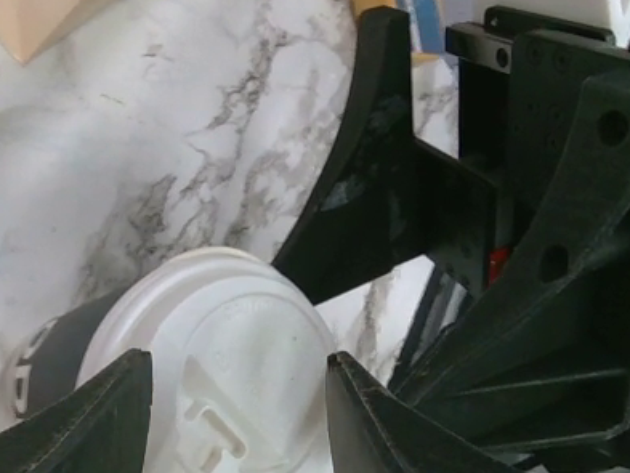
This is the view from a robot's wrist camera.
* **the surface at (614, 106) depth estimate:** 0.14 meters
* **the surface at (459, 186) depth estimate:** 0.23 meters
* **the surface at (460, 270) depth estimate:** 0.25 meters
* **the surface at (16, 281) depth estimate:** 0.26 meters
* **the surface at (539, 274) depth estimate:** 0.16 meters
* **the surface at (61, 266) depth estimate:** 0.27 meters
